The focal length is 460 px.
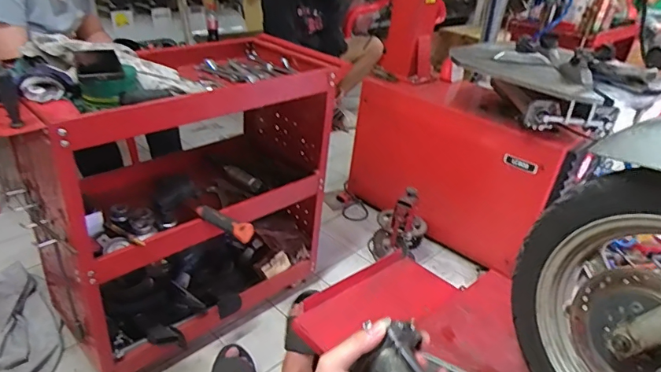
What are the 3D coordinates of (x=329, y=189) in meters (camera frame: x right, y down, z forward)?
(-0.006, 0.015, 2.074)

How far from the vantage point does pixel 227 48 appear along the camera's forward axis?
1.277 metres

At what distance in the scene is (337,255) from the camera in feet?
5.255

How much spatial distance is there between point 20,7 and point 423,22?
4.323 feet

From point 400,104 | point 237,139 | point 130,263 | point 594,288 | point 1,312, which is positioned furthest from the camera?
point 400,104

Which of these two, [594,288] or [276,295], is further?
[276,295]

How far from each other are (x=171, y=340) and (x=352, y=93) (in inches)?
76.17

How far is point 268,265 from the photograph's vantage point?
4.382 ft

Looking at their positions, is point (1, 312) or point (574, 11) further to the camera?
point (574, 11)

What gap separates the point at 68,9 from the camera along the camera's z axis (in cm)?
148.4

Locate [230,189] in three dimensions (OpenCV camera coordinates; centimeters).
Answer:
(-27.4, 1.1, 124.8)

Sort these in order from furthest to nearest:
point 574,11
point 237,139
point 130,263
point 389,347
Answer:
1. point 574,11
2. point 237,139
3. point 130,263
4. point 389,347

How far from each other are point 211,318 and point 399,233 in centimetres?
66.2

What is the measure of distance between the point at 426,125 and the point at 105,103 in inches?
49.40

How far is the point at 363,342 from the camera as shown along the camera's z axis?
0.422 meters

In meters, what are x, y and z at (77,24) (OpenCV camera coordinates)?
(-0.873, -0.556, 1.572)

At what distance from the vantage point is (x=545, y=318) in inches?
30.42

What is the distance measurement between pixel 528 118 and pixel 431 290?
1.959 ft

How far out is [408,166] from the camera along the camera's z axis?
188.6 cm

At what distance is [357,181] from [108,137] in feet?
4.087

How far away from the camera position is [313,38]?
99.75 inches

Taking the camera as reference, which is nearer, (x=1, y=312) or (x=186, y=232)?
(x=186, y=232)

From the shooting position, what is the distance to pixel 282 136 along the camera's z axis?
55.23 inches
